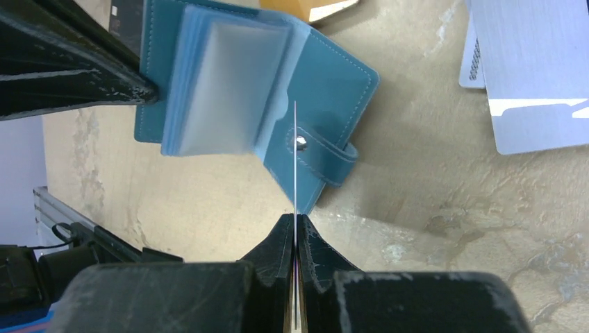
What is the distance between the camera and pixel (x=150, y=166) in meters?
~0.336 meters.
Quick check: how far is pixel (x=142, y=116) from pixel (x=466, y=171) in meters?
~0.184 meters.
From the camera, how far is pixel (x=74, y=220) in meters?
~0.492 meters.
Given 0.09 meters, is pixel (x=142, y=116) nearer the camera than that?
No.
